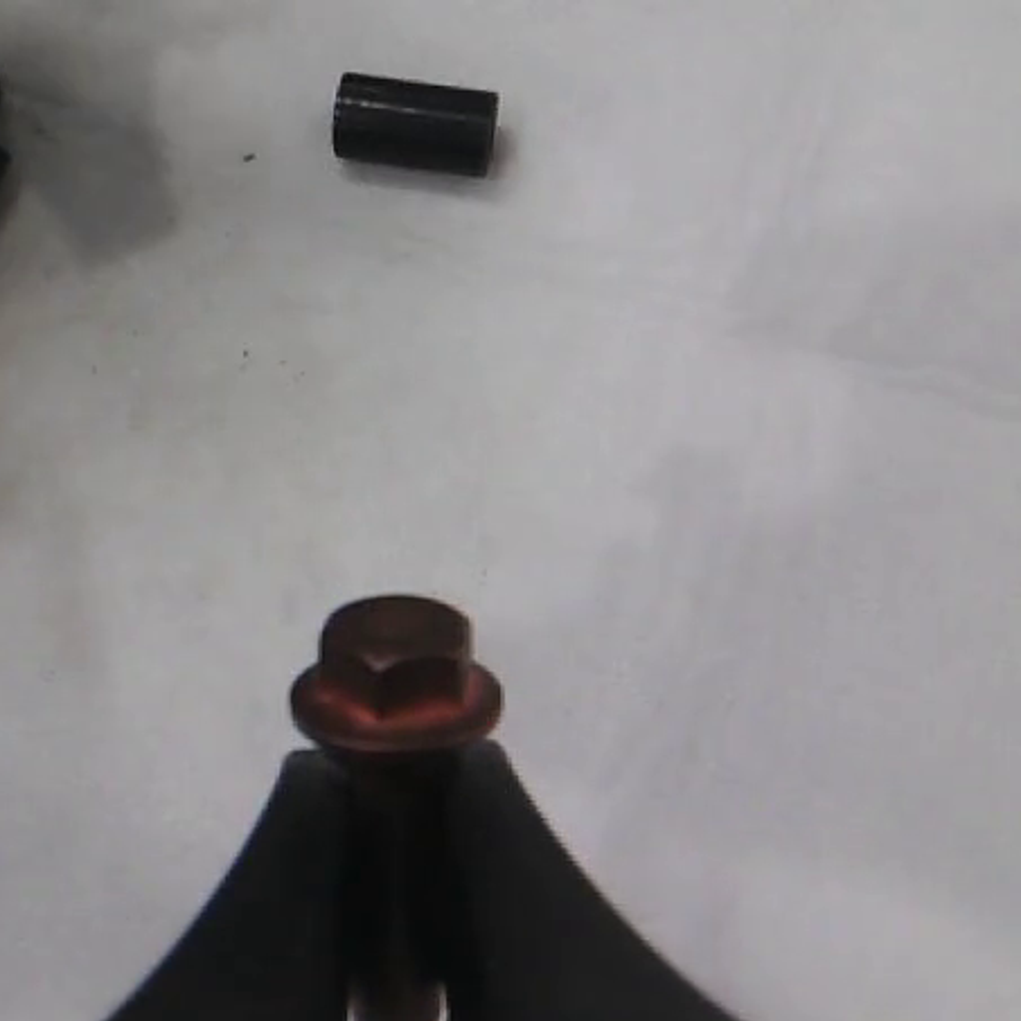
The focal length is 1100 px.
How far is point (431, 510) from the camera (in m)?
0.231
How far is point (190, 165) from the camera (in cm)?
24.1
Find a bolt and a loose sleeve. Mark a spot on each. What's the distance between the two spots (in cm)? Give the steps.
Bolt: pixel (395, 672), depth ≈ 9.1 cm
Loose sleeve: pixel (418, 125), depth ≈ 22.5 cm
Difference in the image plane ≈ 9.0 cm
Depth difference = 22.5 - 9.1 = 13.4 cm
Straight-line distance = sqrt(difference in the image plane^2 + depth difference^2) = sqrt(9.0^2 + 13.4^2) = 16.1 cm
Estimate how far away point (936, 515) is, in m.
0.227
